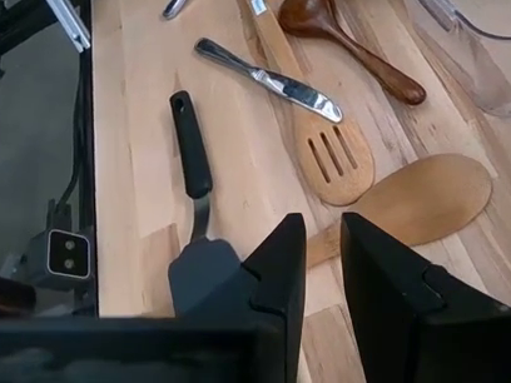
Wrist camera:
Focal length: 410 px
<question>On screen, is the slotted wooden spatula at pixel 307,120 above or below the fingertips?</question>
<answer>above</answer>
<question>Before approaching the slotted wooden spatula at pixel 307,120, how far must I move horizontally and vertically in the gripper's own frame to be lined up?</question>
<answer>0.5cm right and 4.0cm down</answer>
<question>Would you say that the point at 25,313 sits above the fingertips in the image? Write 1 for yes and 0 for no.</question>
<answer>0</answer>
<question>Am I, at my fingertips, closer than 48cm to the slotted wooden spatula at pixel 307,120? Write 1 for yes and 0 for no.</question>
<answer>1</answer>
